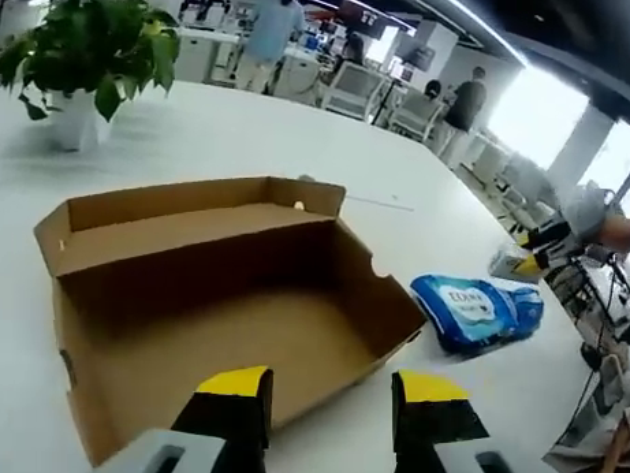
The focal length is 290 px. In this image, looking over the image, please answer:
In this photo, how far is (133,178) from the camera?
1.277ft

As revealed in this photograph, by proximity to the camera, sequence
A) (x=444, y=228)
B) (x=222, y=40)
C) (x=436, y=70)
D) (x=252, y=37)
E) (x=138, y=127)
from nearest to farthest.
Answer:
(x=138, y=127)
(x=444, y=228)
(x=252, y=37)
(x=222, y=40)
(x=436, y=70)

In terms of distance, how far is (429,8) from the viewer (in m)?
3.599

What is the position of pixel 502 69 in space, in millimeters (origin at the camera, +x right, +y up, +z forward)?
(3268, 3007, 3669)

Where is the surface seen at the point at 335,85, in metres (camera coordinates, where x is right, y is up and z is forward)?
(0.167, 1.345, 2.314)

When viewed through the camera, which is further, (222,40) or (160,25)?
(222,40)

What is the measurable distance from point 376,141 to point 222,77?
262.1cm

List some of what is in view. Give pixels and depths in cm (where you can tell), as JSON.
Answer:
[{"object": "potted green plant", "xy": [94, 53]}, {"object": "brown cardboard shoe box", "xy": [224, 291], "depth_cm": 29.1}, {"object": "blue soft tissue pack", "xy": [477, 309], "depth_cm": 35.9}]

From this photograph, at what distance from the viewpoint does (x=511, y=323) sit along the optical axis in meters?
0.360

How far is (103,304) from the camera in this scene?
193 millimetres

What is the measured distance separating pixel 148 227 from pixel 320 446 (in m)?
0.278

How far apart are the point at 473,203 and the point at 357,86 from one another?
1957mm

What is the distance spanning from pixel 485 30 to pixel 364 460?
5.272 meters

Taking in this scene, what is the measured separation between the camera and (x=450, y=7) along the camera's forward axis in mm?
3135

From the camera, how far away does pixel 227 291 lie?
0.295 m

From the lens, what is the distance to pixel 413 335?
26.4 cm

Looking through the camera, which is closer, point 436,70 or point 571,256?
point 571,256

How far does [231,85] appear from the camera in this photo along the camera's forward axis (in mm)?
2646
